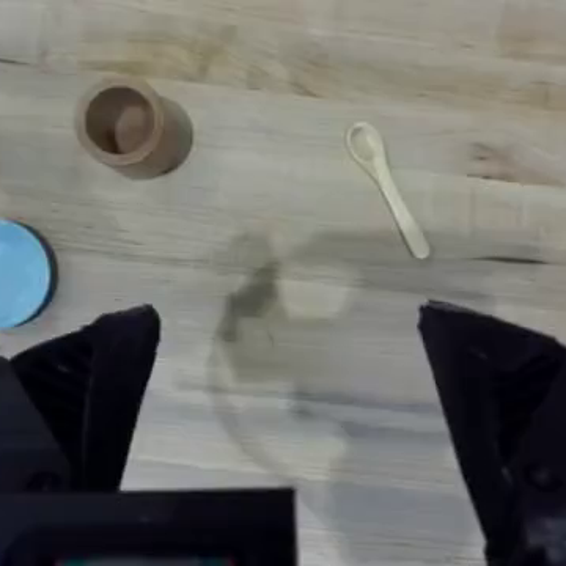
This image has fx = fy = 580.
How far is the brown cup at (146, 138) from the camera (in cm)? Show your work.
Actual size ≈ 7.9 cm
Endpoints: (85, 96), (181, 162)
Size in the image = √((181 - 85)² + (162 - 96)²) = 116 px
Distance = focal length × actual size / size in the image = 580 × 7.9 / 116 = 39.5 cm
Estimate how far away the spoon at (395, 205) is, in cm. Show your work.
Actual size ≈ 11.1 cm
Endpoints: (355, 125), (422, 259)
Size in the image = √((422 - 355)² + (259 - 125)²) = 150 px
Distance = focal length × actual size / size in the image = 580 × 11.1 / 150 = 42.9 cm
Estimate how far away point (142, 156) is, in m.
0.37
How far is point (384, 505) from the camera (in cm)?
43.0
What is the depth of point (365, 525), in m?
0.43
